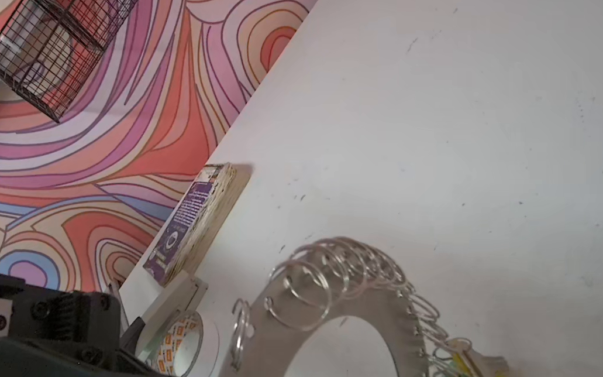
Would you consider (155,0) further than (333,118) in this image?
Yes

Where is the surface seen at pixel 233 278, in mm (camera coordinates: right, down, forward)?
(-87, 104, 478)

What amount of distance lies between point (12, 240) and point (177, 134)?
1.162ft

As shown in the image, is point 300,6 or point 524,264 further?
point 300,6

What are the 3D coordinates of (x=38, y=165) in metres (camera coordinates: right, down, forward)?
(-0.454, -0.040, 0.594)

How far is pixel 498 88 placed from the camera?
405 millimetres

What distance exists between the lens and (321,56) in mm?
659

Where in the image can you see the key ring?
[334,304]

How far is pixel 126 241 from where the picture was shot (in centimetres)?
70.8

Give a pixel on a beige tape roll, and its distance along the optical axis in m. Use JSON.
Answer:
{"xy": [189, 345], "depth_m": 0.431}

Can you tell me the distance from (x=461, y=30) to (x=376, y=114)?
0.110 m

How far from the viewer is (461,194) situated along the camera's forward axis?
0.361 m

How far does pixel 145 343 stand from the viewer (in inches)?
18.05

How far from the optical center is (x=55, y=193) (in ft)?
2.026

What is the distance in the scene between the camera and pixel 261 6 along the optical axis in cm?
77.1

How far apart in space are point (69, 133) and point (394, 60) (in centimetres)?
51.2

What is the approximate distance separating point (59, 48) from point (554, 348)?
2.150 ft

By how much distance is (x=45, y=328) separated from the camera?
16.5 cm

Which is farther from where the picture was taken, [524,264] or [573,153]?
[573,153]
